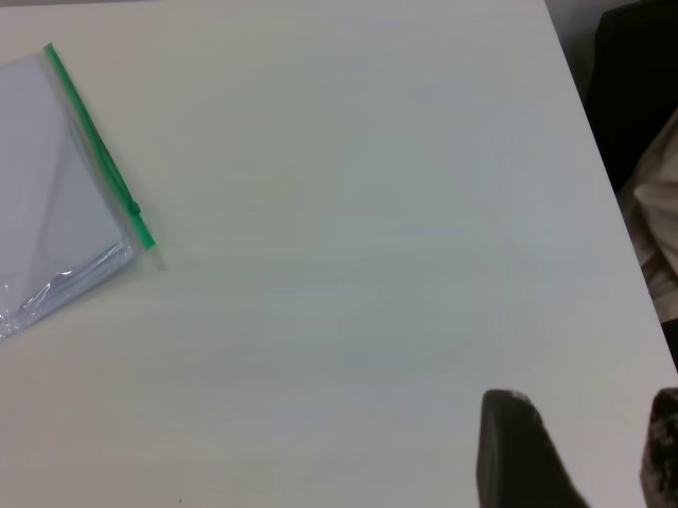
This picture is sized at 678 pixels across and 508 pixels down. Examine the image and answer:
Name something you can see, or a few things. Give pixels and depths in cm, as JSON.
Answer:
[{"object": "bag", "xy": [53, 179], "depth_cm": 59.7}]

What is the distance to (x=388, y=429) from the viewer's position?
1.548ft

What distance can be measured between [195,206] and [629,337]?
14.90 inches

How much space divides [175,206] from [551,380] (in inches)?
13.73

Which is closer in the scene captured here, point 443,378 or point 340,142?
point 443,378

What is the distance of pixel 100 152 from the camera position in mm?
611

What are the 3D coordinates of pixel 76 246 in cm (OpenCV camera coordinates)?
(-22.0, -1.2, 55.8)

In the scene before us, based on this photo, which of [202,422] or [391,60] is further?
[391,60]

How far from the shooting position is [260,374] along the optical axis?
19.52 inches

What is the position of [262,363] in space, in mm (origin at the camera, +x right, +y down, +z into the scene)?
(-55, 81, 500)

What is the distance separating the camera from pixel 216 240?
561mm

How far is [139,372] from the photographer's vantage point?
0.499 m

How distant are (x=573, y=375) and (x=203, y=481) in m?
0.283

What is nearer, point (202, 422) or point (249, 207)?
point (202, 422)

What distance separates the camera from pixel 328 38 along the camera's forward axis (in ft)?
2.283

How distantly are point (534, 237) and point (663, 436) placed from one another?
0.452 meters

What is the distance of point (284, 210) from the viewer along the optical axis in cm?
57.7

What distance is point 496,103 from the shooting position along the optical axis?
2.109ft
